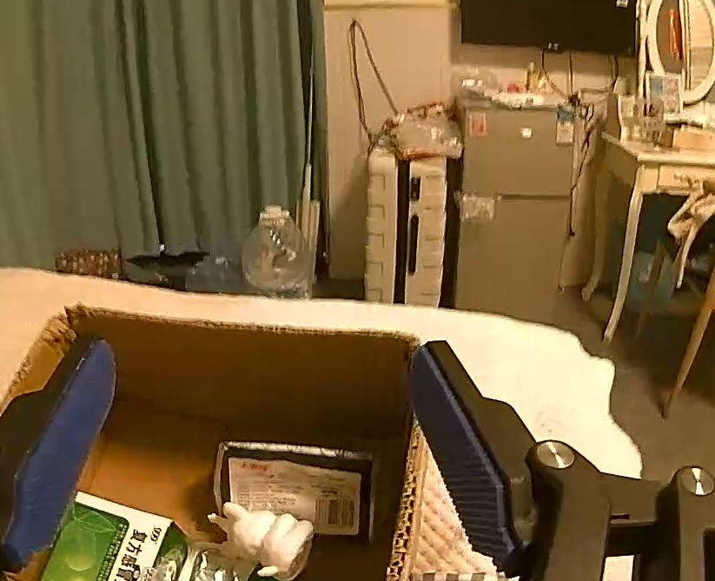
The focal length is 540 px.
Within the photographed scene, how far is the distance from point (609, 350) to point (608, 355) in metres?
0.03

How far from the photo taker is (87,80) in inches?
70.34

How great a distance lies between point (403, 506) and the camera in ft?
0.88

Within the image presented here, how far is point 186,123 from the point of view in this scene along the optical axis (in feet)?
6.97

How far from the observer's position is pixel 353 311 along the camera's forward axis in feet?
2.13

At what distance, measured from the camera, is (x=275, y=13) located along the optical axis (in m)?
1.89

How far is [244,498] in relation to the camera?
37.9 centimetres

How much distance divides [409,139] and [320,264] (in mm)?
810

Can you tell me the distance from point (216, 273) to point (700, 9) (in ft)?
6.98

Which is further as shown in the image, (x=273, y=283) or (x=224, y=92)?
(x=224, y=92)

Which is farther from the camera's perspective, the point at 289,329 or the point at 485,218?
the point at 485,218

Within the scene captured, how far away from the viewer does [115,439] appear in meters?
0.43

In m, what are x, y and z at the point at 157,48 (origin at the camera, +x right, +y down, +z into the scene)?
(-0.828, -1.015, 1.974)

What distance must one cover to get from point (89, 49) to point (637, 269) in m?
2.23

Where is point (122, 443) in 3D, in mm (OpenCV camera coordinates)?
(-201, 143, 430)

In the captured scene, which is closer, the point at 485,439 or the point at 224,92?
the point at 485,439

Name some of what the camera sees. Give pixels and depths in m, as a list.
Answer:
- white label [295, 486]: 0.383 m

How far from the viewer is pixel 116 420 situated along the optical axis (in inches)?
17.41
